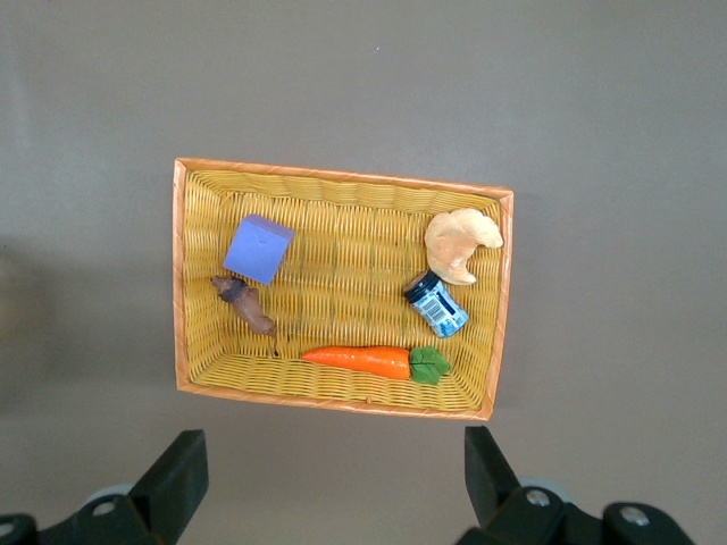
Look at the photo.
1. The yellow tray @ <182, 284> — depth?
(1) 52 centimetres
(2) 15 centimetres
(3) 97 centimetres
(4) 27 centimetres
(1) 52 centimetres
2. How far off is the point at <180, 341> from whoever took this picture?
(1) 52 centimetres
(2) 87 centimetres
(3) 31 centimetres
(1) 52 centimetres
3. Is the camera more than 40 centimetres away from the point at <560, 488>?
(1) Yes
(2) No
(1) Yes
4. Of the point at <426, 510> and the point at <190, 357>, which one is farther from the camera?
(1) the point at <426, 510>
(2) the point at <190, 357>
(1) the point at <426, 510>
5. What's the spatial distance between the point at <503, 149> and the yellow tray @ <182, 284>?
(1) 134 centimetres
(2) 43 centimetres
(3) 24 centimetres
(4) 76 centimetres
(2) 43 centimetres
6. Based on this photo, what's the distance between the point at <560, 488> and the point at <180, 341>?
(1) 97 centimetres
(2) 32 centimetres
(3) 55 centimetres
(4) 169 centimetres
(3) 55 centimetres
